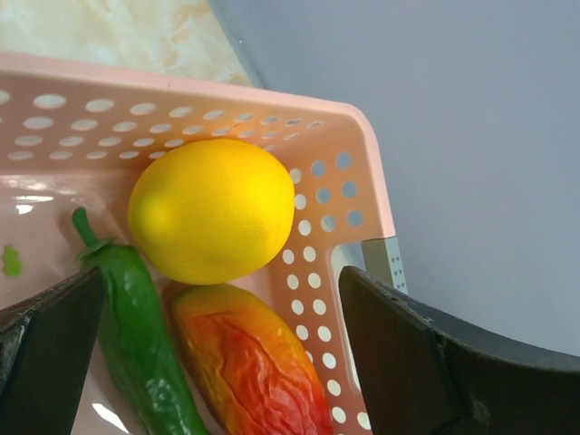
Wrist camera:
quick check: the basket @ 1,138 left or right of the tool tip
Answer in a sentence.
The answer is left.
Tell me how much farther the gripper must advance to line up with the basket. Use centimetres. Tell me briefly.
Looks like 2.8 centimetres.
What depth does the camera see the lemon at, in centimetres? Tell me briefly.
Around 15.5 centimetres.
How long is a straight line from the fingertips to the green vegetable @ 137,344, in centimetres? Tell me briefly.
4.6 centimetres.
